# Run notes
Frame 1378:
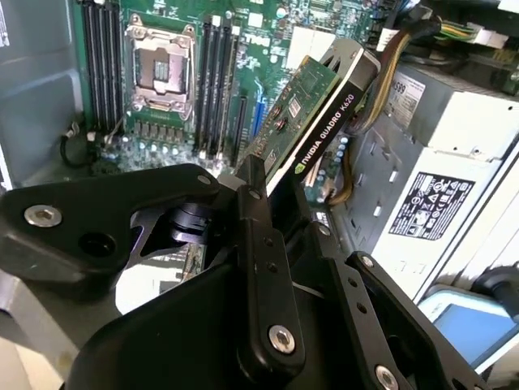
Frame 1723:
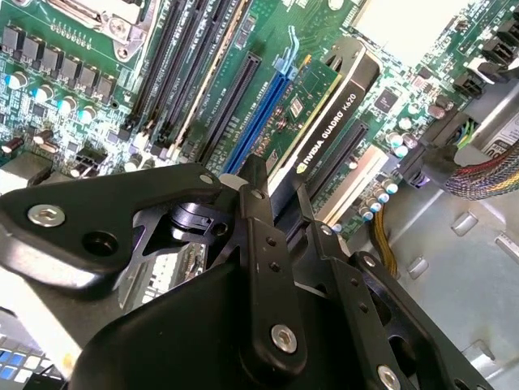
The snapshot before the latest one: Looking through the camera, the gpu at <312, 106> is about 139 mm away.
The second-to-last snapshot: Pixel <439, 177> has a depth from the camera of 261 mm.
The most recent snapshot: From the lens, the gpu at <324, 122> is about 123 mm away.
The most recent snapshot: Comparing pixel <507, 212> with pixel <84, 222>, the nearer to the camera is pixel <84, 222>.
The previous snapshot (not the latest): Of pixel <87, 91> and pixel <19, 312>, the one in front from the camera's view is pixel <19, 312>.
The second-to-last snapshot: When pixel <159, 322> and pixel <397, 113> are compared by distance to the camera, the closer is pixel <159, 322>.
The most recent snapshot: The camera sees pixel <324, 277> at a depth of 97 mm.
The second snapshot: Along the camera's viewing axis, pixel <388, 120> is 211 mm out.
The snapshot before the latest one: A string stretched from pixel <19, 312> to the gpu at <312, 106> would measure 120 mm.
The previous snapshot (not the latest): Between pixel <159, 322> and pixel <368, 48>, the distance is 360 mm.
